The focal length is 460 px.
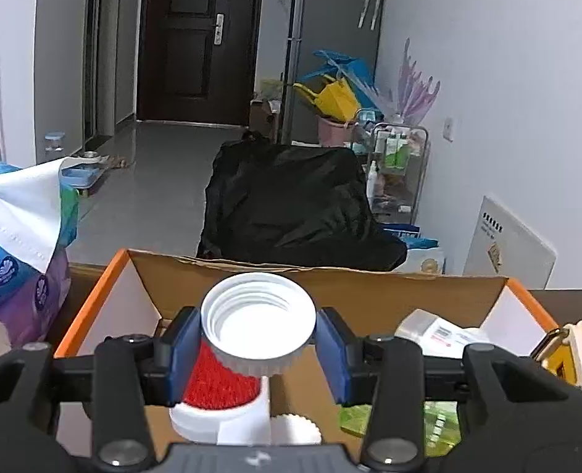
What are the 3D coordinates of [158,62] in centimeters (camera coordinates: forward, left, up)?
(421.0, 130.3, 171.8)

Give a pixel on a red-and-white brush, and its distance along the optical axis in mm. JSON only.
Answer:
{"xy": [216, 387], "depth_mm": 246}

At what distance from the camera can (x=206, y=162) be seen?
132.03 inches

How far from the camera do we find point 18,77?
2.138m

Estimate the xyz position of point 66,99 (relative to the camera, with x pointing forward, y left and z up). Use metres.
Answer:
(2.729, 1.490, 0.905)

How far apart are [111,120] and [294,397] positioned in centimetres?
376.4

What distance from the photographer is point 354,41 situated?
269.8cm

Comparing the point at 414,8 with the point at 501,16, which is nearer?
the point at 501,16

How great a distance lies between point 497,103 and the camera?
1.336 m

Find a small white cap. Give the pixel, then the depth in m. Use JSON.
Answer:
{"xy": [293, 429], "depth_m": 0.271}

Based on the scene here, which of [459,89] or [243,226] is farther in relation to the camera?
[459,89]

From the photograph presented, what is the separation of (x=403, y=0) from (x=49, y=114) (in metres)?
2.175

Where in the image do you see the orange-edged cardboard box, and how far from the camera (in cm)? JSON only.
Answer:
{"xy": [139, 280], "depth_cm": 35.1}

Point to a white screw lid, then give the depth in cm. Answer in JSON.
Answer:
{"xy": [258, 326], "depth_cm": 15.0}

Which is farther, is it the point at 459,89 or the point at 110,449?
the point at 459,89

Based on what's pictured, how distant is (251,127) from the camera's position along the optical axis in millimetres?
4275

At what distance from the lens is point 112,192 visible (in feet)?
8.615

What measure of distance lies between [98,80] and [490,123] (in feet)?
10.306

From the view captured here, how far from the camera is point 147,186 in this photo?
2.784 meters

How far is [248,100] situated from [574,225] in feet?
12.888

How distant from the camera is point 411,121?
83.02 inches
